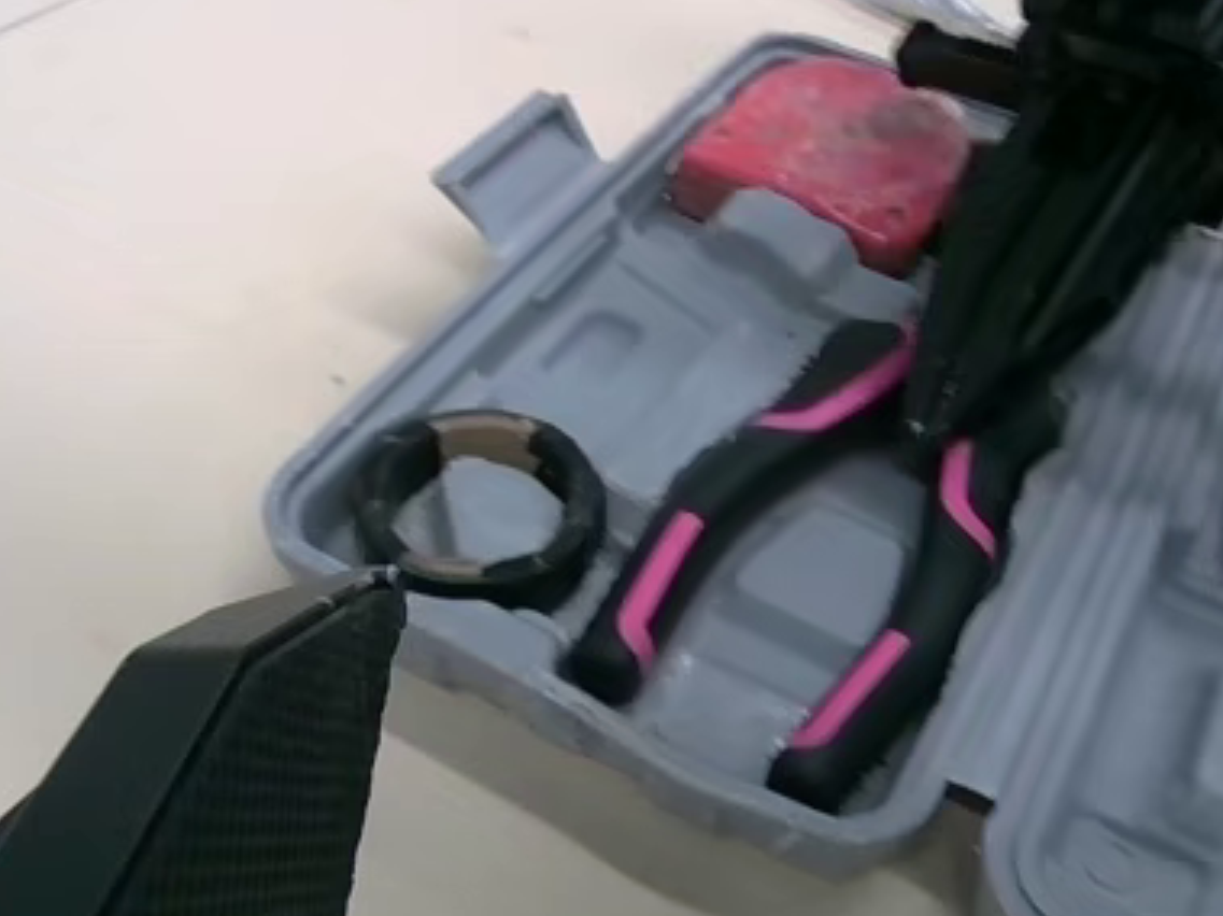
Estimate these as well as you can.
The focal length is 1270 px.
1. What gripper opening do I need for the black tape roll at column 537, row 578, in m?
0.042 m.
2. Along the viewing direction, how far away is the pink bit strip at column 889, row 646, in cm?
20.1 cm.
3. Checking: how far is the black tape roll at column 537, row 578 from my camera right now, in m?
0.208 m.
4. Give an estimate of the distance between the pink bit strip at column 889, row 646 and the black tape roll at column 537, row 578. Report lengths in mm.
58 mm.
